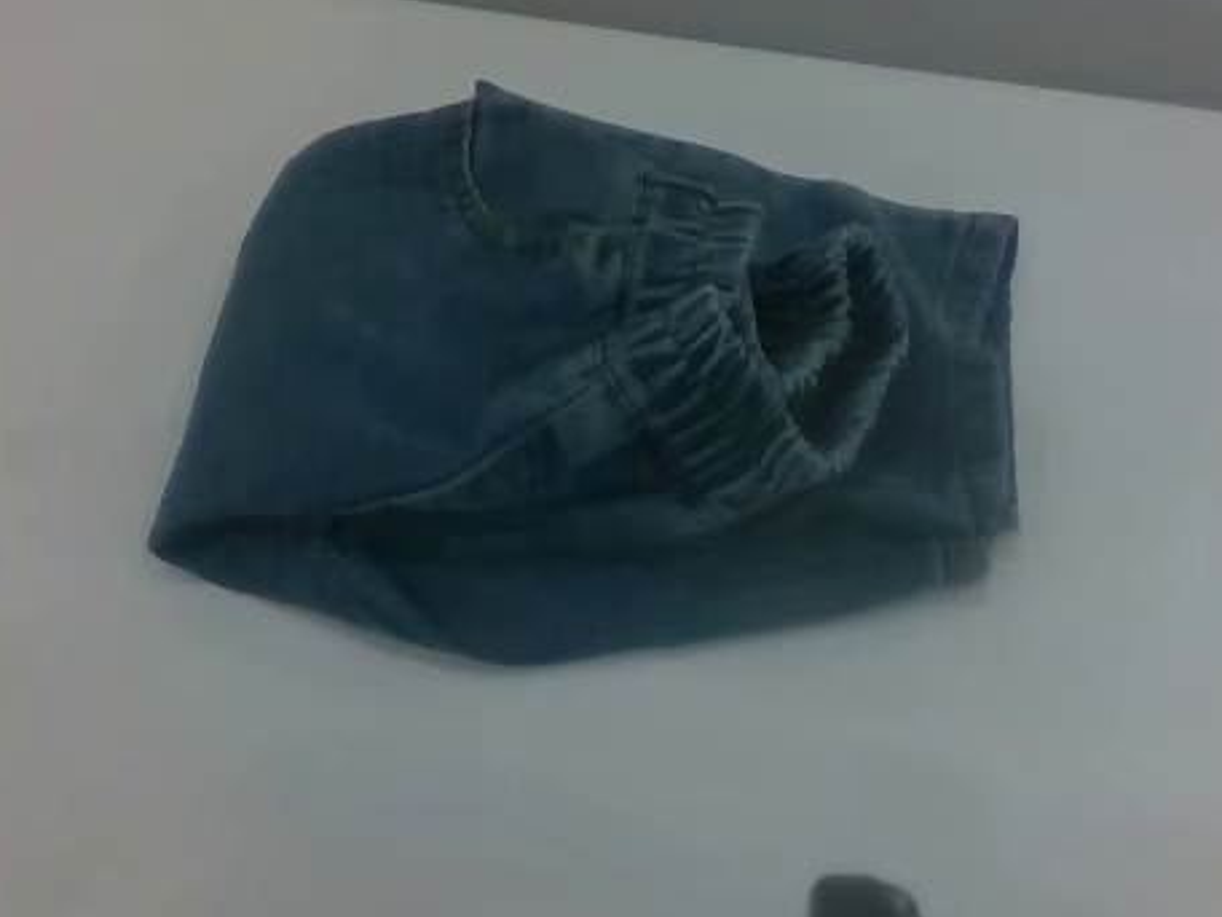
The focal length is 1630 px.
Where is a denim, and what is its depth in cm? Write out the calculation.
Position in the image: (566, 387)
Edges: (223, 306), (1013, 507)
Apparent size = sqrt((1013 - 223)^2 + (507 - 306)^2) = 815 px
Actual size: about 30.4 cm
Distance = focal length * actual size / apparent size = 1630 * 30.4 / 815 = 60.8 cm
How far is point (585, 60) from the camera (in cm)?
76.9
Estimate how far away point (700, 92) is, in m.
0.752
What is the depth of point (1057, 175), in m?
0.708
